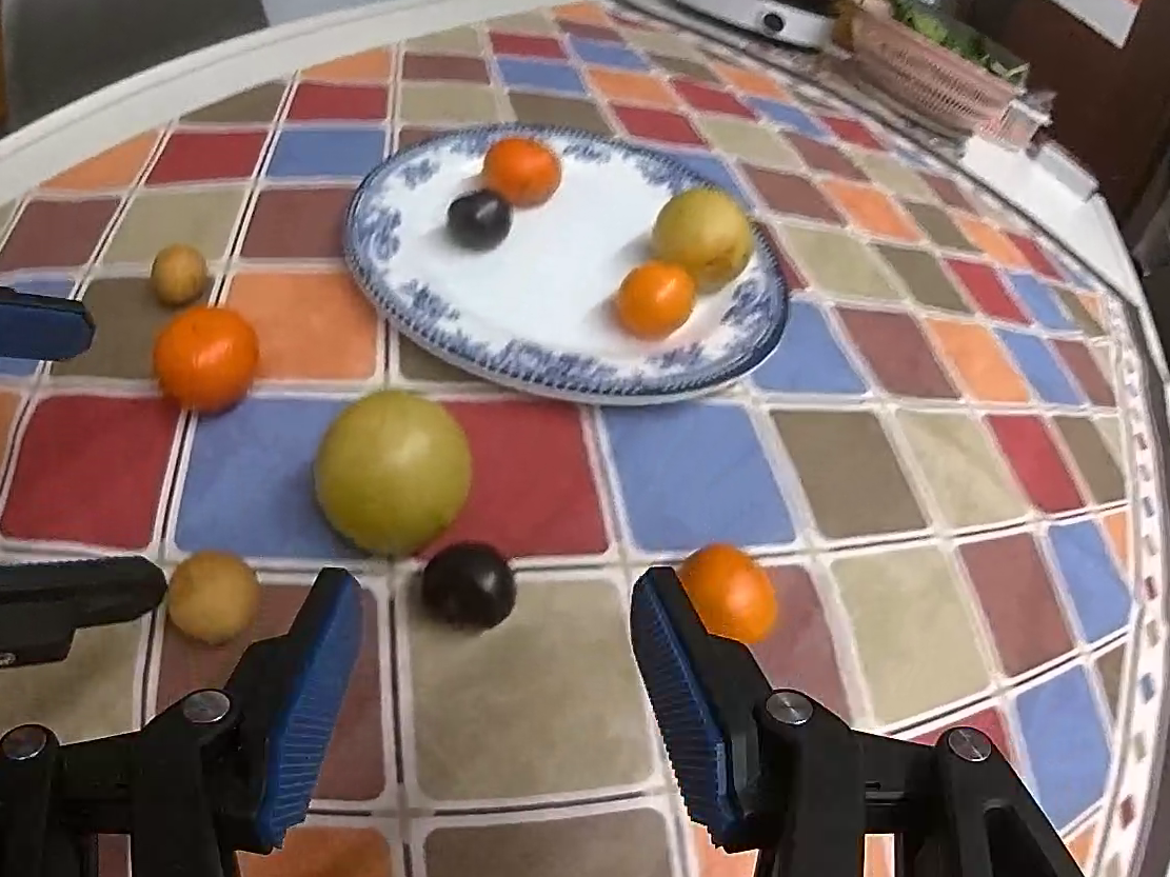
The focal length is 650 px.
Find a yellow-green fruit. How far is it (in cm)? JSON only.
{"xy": [390, 474], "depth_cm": 17.7}
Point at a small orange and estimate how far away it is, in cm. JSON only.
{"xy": [209, 345], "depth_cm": 20.6}
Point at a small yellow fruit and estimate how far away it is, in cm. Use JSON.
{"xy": [214, 588], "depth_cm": 16.1}
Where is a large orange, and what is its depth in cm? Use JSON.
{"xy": [518, 165], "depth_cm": 31.0}
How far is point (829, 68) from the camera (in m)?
0.660
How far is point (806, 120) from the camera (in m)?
0.500
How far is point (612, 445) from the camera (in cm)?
23.8
